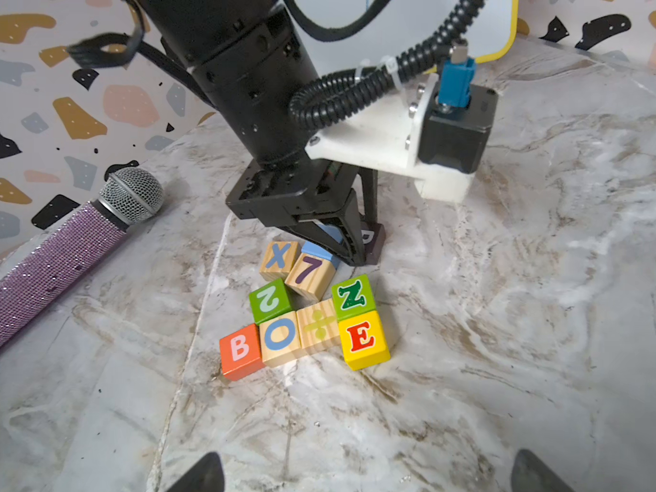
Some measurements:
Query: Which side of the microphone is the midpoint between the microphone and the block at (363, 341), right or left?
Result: Right.
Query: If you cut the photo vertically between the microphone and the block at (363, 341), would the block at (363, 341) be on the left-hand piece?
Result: No.
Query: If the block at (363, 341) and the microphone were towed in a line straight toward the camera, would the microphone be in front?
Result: No.
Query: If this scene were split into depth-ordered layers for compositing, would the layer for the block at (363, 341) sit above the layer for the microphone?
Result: Yes.
